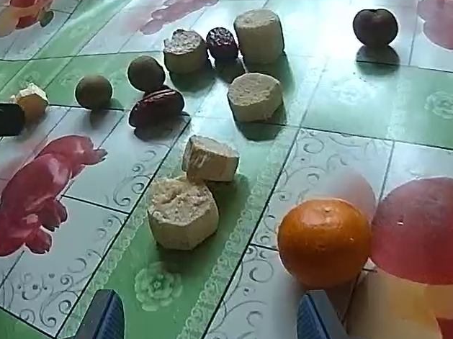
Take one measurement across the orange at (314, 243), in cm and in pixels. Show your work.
Actual span: about 3.2 cm
Edge pixels: (277, 243), (369, 243)
Apparent span = 369 - 277 = 92 px
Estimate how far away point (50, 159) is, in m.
0.26
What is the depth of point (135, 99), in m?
0.27
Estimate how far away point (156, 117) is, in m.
0.24
